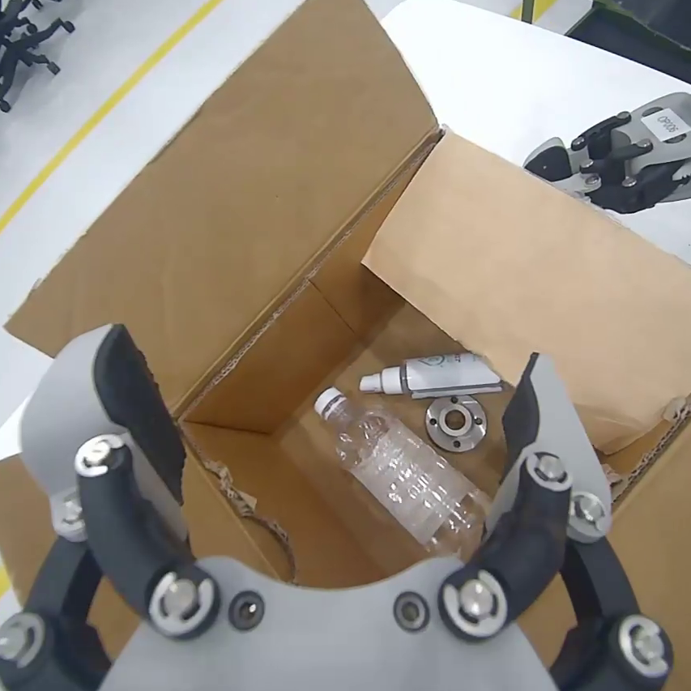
Question: I'd like to know the width of the round metal flange near (457, 422).
(A) 53mm
(B) 168mm
(C) 95mm
Answer: (A) 53mm

Question: For the box near (230, 255) and the round metal flange near (457, 422), whose distance to the camera is larger?
(A) the box
(B) the round metal flange
Answer: (B) the round metal flange

